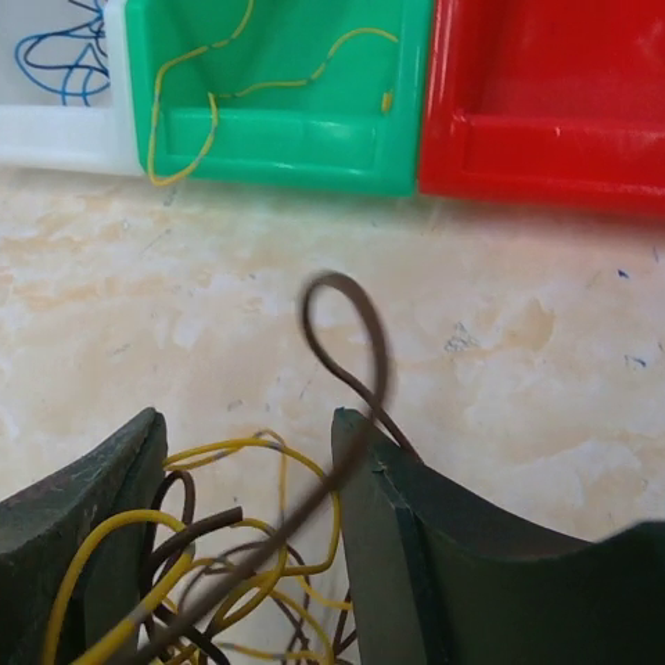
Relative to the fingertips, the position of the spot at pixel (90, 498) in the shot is lower.
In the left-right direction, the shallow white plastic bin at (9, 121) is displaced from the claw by 12 centimeters to the left.
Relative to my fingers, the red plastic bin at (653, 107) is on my right.
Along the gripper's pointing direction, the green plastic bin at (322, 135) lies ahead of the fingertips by 12 centimeters.
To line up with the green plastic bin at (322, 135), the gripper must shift right.
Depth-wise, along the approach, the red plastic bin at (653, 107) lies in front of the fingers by 14 centimeters.
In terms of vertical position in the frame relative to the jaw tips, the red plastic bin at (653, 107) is further up.
